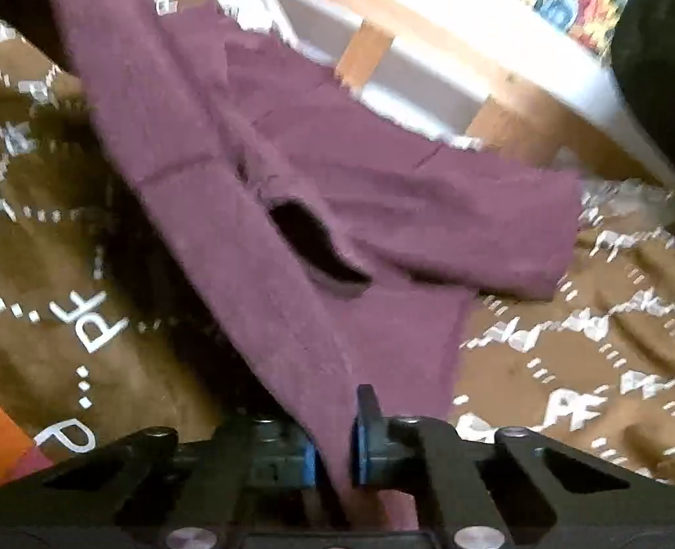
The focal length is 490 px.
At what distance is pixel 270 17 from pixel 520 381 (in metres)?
0.541

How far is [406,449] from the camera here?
3.67 inches

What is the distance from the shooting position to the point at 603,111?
23.68 inches

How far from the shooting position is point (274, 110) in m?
0.399

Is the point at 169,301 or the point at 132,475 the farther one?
the point at 169,301

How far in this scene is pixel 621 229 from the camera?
1.245ft

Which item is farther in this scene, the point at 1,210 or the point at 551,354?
the point at 551,354

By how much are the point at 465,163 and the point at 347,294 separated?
0.223 m

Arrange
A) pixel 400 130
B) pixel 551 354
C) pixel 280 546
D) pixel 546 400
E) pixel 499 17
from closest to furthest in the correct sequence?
pixel 280 546 → pixel 546 400 → pixel 551 354 → pixel 400 130 → pixel 499 17

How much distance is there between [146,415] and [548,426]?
212 mm

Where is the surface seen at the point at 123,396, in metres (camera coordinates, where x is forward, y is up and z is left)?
(0.182, -0.050, 0.087)

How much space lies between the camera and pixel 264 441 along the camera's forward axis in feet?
0.306

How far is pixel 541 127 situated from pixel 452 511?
612 mm

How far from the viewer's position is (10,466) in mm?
127

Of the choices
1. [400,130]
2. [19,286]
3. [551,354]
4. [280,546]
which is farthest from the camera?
[400,130]

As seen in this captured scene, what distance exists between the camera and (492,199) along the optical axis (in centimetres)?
39.3

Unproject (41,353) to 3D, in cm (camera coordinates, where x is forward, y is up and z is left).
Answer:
(17.5, -3.2, 12.2)

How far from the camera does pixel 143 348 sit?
0.672 ft

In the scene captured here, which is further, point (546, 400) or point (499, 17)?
point (499, 17)

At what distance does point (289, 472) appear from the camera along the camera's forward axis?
0.090m

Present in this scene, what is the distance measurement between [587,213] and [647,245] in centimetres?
6.3

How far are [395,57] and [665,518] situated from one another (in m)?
0.639

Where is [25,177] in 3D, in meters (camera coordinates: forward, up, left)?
(0.247, 0.058, 0.186)
